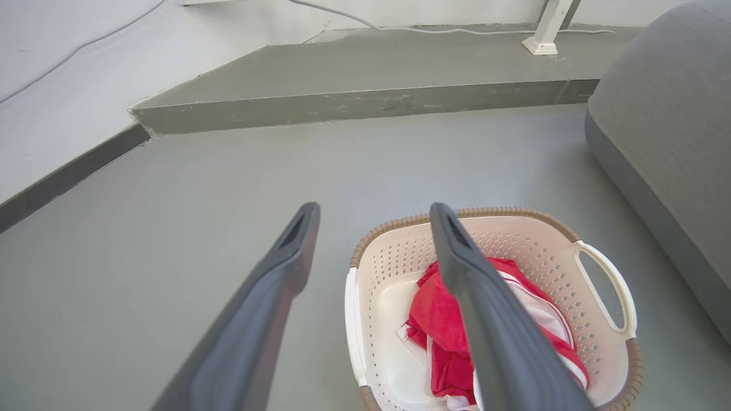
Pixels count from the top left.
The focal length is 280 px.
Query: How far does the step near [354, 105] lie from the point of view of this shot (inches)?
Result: Depth: 25.3 in.
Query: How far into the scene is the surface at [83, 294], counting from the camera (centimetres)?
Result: About 42.6 cm.
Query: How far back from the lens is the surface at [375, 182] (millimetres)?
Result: 560 mm from the camera.
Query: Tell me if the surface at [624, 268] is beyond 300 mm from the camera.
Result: yes
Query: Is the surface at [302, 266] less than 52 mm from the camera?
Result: no
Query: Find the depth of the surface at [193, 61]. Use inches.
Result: It's 24.8 in away.
